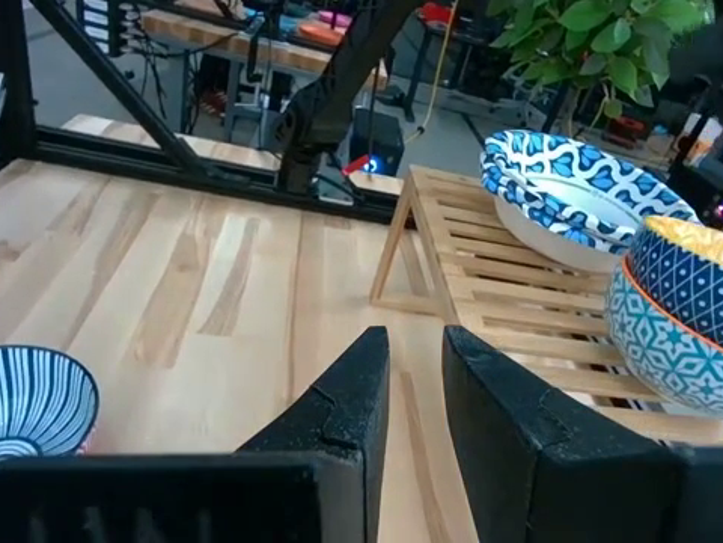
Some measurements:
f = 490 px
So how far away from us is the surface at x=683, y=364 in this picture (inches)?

Approximately 9.3 inches.

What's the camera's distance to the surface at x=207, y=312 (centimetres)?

About 49.8 centimetres from the camera.

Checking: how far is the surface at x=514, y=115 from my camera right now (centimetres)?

478.5 centimetres, roughly.

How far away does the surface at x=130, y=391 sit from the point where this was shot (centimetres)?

About 39.9 centimetres.

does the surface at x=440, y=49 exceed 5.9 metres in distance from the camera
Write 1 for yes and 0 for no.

0

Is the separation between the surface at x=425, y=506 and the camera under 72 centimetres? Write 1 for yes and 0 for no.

1

